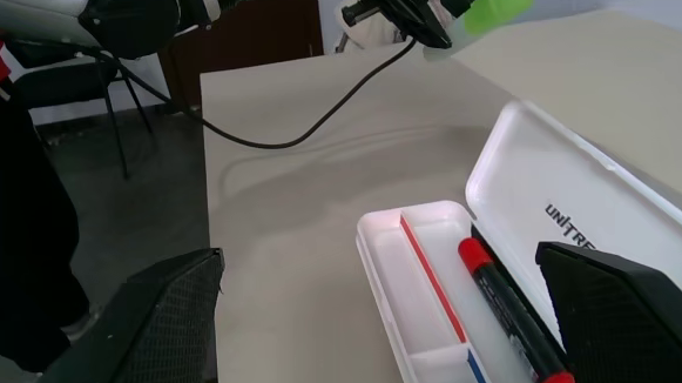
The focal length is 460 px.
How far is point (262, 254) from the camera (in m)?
0.35
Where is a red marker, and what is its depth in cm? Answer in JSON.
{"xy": [548, 374], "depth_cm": 23.7}
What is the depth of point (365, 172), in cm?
43.5
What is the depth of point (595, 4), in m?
0.82
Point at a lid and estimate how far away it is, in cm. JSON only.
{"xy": [541, 185], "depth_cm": 29.0}
